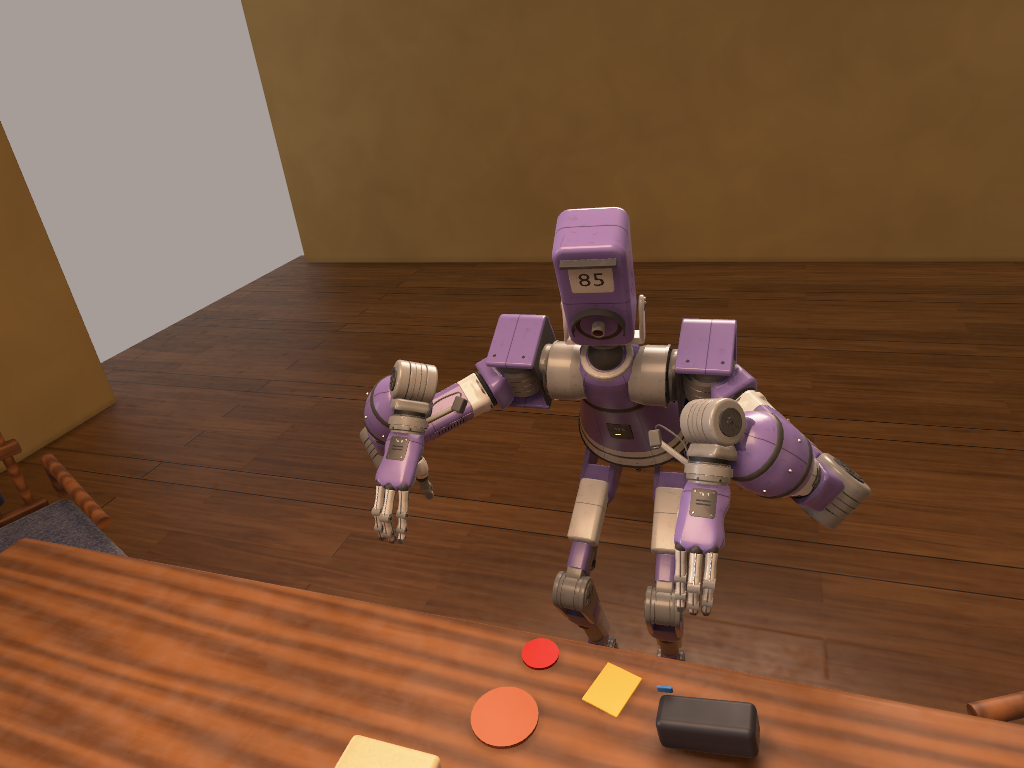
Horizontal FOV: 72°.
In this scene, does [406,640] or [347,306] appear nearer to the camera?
[406,640]

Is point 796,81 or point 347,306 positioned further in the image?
point 347,306

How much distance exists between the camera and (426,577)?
7.896 ft

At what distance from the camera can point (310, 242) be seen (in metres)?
6.038

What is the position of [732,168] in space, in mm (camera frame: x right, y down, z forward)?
(1460, -1427, 4656)

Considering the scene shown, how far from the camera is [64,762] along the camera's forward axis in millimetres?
1048

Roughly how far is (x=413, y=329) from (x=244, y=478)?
166.0 centimetres

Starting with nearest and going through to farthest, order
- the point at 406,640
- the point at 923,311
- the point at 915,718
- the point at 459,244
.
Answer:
the point at 915,718 < the point at 406,640 < the point at 923,311 < the point at 459,244

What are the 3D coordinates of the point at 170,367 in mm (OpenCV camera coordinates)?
(-2110, -102, 4344)

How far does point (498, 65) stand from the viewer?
190.70 inches

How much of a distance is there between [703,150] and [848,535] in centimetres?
308.9

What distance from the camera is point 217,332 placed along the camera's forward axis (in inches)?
189.52

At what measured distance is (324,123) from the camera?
5477mm

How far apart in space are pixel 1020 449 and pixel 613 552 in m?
1.645

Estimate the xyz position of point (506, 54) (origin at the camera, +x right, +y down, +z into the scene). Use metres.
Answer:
(-0.037, -2.246, 4.793)

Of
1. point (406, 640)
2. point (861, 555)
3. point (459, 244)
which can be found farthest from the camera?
point (459, 244)

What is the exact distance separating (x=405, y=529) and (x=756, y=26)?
425.8 cm

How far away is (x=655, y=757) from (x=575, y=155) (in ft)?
14.873

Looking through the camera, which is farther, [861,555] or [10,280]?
[10,280]

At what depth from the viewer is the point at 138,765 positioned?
1030mm

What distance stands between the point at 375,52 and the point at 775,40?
273.0 centimetres

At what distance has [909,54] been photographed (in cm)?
406.0

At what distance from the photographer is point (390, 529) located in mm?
1120
